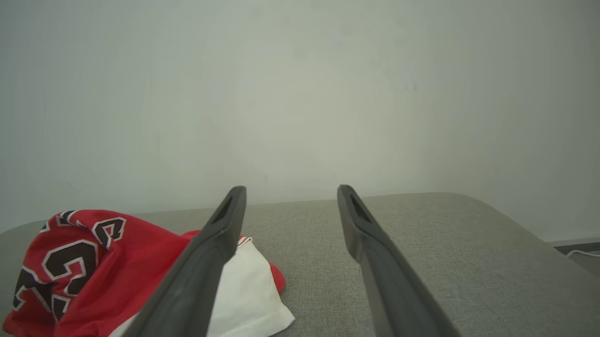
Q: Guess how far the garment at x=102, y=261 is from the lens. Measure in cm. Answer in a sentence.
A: I'd estimate 19.5 centimetres.
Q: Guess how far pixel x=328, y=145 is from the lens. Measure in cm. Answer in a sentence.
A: I'd estimate 54.7 centimetres.
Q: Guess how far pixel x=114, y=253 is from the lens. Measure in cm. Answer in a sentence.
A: I'd estimate 18.7 centimetres.
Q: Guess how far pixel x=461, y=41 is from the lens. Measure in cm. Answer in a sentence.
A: I'd estimate 46.3 centimetres.
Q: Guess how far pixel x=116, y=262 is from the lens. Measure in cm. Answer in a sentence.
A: I'd estimate 19.0 centimetres.
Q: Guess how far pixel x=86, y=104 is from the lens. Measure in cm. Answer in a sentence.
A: I'd estimate 53.4 centimetres.
